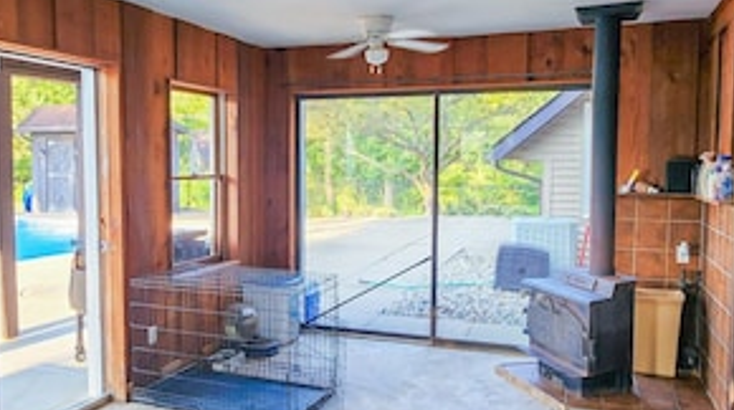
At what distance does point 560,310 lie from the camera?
4.04 m

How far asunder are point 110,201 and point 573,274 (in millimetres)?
2901

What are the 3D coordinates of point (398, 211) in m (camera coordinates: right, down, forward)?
(0.25, 0.05, 5.58)

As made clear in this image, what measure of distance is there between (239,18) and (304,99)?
1.34 meters

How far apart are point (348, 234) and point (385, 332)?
3.09ft

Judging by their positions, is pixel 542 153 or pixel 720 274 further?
pixel 542 153

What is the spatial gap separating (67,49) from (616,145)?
330cm

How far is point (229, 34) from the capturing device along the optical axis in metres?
4.85

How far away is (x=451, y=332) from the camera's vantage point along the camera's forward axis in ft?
17.8

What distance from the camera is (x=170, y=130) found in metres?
4.36

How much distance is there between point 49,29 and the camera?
3298mm

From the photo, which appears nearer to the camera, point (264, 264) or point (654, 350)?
point (654, 350)

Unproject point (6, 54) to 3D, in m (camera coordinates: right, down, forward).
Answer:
(-1.92, -0.80, 3.31)

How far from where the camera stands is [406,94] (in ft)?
17.3

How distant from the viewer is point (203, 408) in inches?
148

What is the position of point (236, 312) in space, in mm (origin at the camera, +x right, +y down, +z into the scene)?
(-970, 786, 4692)

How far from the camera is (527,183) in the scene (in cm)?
527

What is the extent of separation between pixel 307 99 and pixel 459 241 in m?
1.77

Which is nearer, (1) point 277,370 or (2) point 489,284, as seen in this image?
(1) point 277,370

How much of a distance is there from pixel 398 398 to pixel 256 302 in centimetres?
131

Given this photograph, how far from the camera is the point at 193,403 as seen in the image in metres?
3.84
